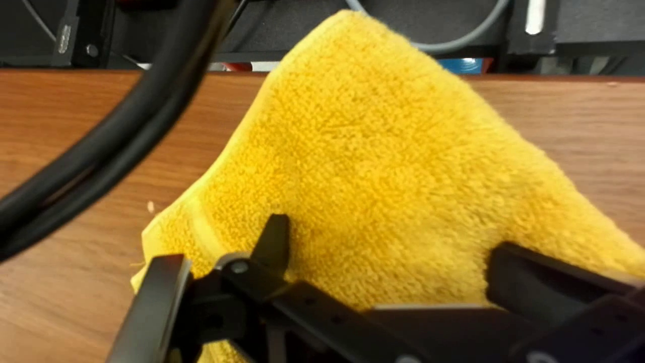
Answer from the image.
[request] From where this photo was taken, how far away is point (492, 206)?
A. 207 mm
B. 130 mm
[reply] B.
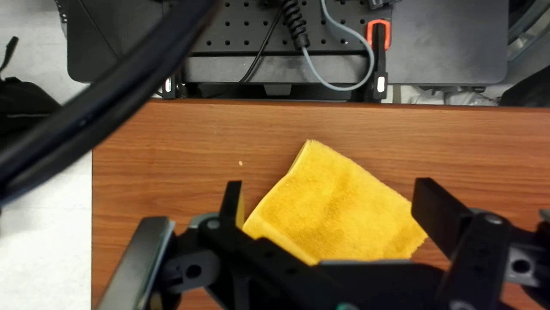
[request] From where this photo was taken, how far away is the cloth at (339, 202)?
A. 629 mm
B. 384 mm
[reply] B.
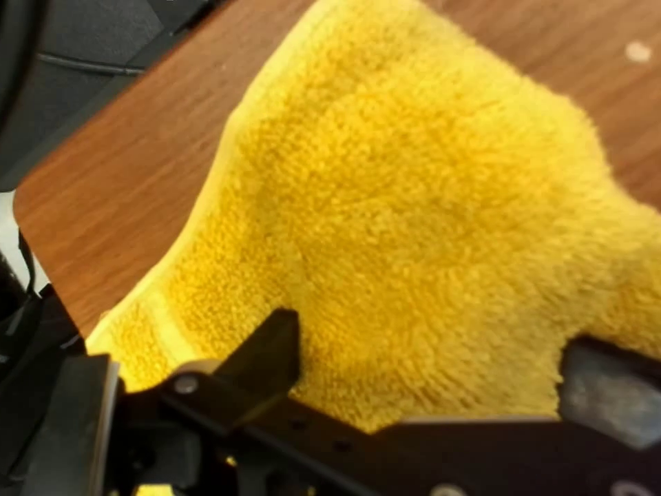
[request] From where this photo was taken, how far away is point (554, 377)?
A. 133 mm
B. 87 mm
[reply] A.
